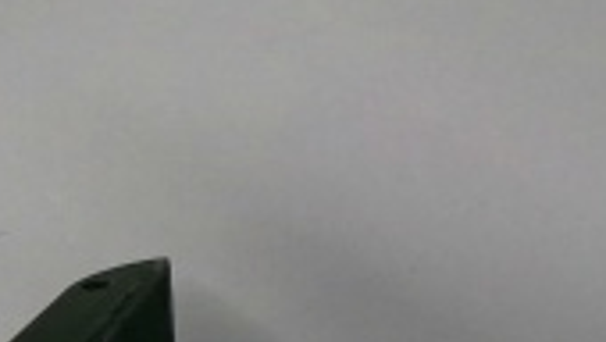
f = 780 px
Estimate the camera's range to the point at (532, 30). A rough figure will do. 5 inches
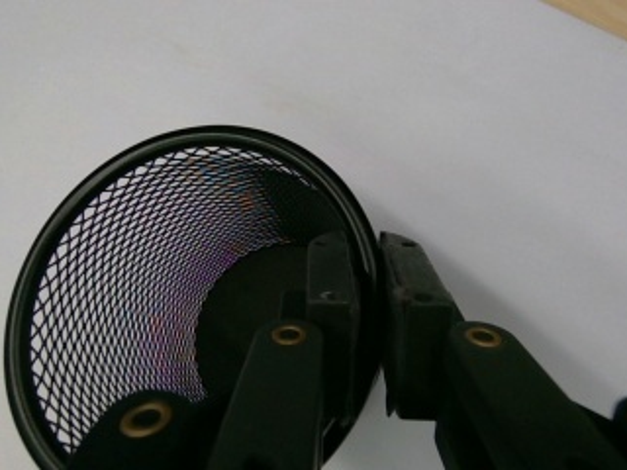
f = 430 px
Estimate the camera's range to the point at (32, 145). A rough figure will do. 10 inches
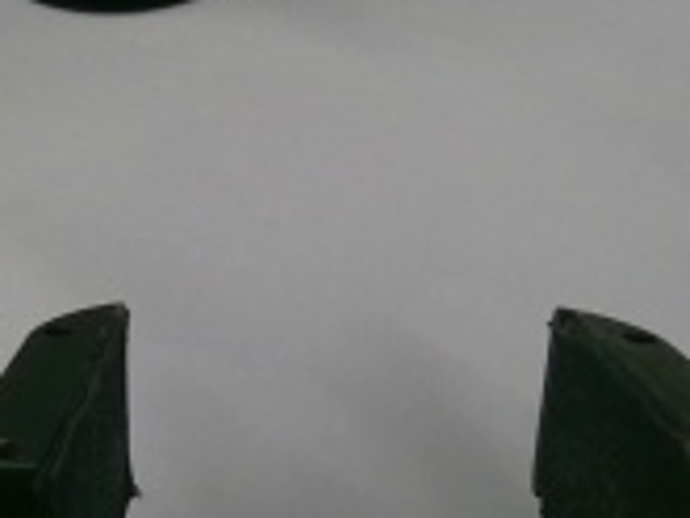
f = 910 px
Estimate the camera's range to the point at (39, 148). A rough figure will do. 7 inches
